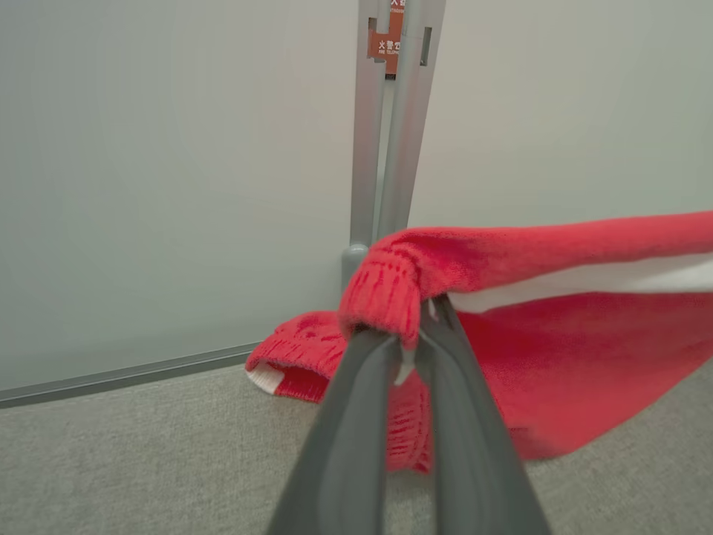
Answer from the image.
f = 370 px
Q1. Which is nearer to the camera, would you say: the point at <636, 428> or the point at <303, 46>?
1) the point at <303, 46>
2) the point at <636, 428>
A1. 2

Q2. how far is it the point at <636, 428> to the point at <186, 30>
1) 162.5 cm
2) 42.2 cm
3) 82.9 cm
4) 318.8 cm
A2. 2

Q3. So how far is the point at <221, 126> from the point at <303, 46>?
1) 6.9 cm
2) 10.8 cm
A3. 2

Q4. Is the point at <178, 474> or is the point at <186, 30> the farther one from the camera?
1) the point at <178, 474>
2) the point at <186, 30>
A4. 2

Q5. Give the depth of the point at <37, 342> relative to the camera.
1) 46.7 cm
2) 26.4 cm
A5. 1

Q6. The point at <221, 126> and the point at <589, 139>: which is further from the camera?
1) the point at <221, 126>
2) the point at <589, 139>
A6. 2

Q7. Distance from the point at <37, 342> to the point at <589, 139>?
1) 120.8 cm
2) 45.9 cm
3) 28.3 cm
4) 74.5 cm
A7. 4

